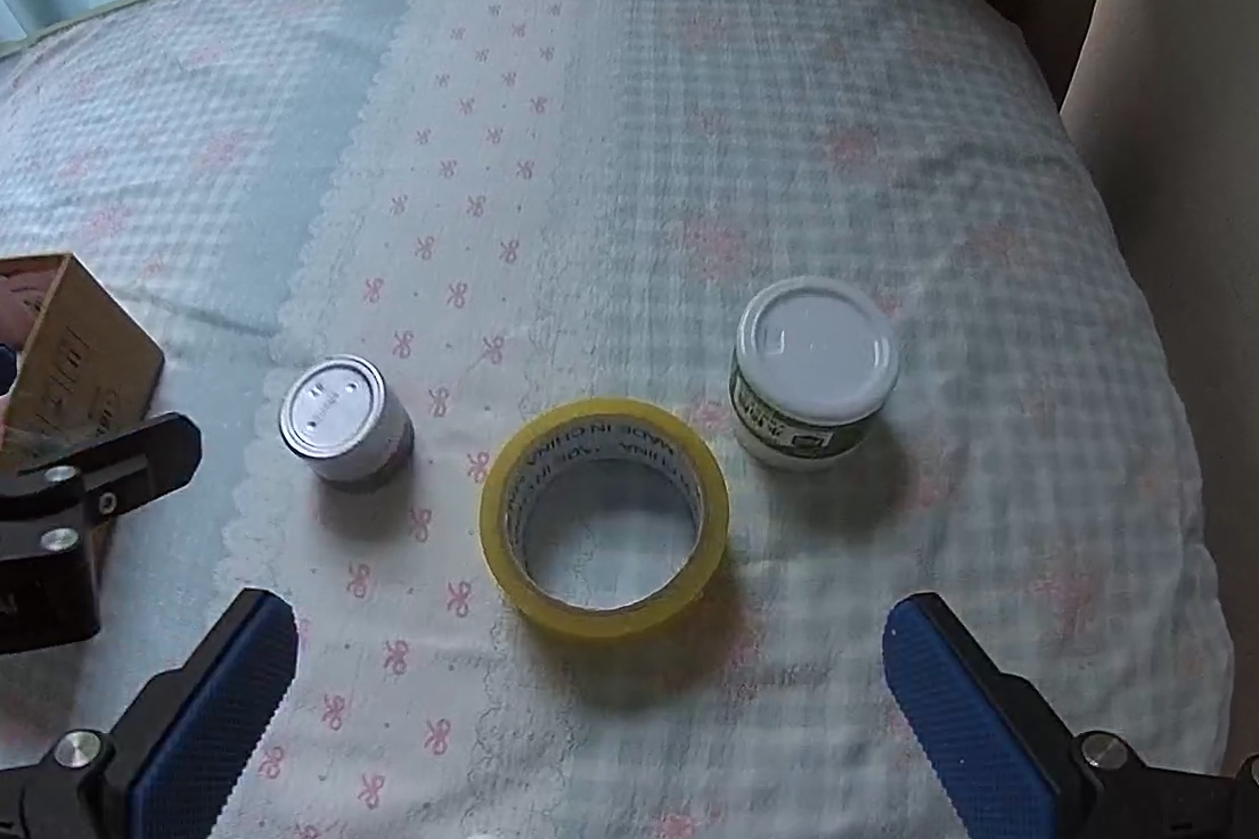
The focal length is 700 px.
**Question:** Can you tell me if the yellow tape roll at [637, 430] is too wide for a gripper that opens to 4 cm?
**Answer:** yes

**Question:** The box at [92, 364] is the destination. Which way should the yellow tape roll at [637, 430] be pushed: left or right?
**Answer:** left

